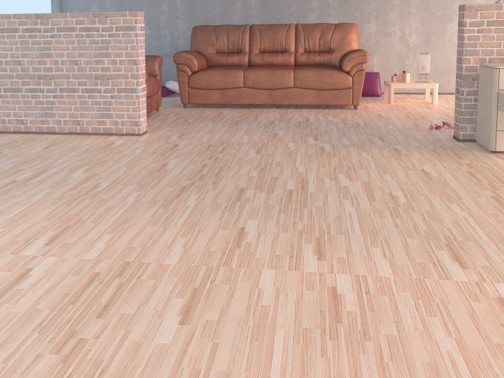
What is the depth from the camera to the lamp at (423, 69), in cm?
740.8
